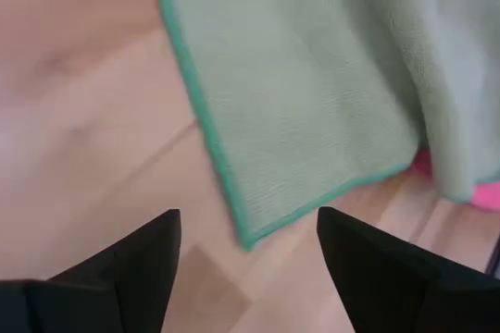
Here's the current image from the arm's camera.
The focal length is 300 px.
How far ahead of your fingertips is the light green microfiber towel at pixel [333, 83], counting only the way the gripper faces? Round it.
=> 10 centimetres.
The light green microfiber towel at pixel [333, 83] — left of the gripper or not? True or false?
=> False.
